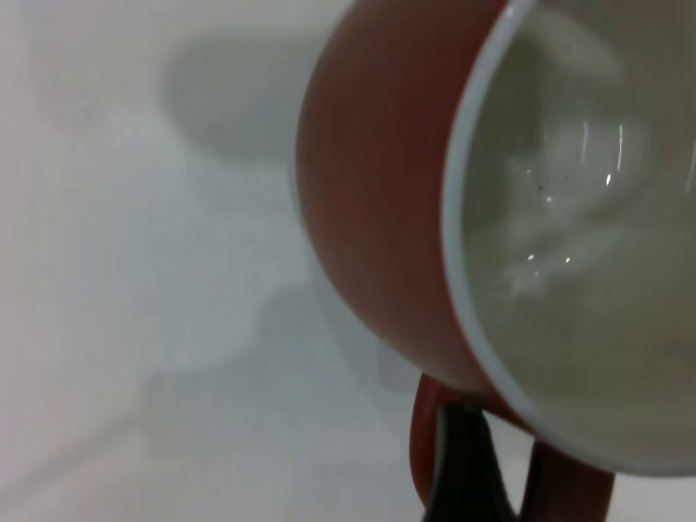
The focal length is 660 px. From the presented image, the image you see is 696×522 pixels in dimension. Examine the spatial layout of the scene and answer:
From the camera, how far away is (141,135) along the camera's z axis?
0.493 feet

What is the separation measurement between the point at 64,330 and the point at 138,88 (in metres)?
0.059

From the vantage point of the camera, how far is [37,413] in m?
0.160

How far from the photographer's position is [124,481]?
0.555ft

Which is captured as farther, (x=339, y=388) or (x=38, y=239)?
(x=339, y=388)

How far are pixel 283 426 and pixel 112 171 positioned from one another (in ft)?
0.255

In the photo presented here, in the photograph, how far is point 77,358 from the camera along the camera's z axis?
0.159 metres

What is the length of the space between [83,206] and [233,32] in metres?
0.052

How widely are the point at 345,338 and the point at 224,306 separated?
3.3 cm

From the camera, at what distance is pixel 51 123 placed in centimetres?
14.6

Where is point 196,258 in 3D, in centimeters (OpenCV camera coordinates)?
(-3.5, -0.2, 16.0)

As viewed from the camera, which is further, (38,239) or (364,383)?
(364,383)

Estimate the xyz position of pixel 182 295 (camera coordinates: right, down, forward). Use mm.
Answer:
(-39, 7, 161)

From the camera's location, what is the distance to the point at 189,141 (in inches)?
6.02

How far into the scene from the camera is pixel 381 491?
18.7cm

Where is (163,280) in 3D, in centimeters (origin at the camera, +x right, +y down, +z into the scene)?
(-4.3, 0.3, 15.9)

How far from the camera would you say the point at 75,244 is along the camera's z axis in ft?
0.501

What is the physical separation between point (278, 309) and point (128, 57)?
68 millimetres

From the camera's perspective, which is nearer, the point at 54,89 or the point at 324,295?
the point at 54,89

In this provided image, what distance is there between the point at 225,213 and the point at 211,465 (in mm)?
67

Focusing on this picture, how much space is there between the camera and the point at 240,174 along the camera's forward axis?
0.157m
